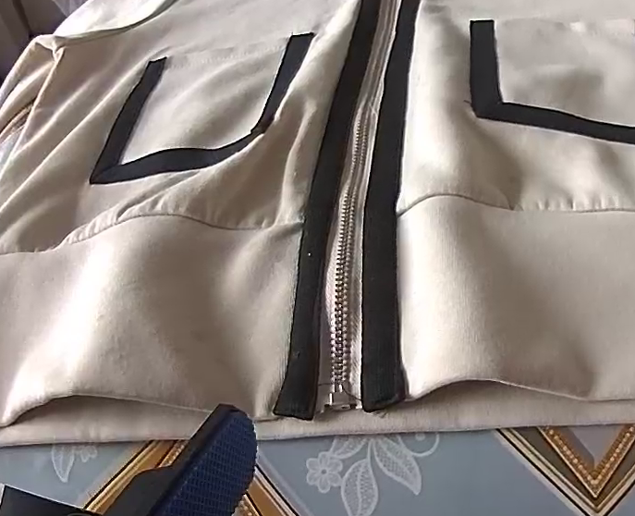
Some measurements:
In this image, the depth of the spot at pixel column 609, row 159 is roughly 8.1 inches.
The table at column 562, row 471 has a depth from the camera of 5.7 inches.
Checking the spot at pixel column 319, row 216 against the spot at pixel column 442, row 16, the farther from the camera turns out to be the spot at pixel column 442, row 16.
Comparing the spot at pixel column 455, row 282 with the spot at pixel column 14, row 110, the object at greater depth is the spot at pixel column 14, row 110.
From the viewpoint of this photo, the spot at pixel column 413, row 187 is 8.3 inches away.
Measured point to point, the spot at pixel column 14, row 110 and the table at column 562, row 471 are 15.1 inches apart.
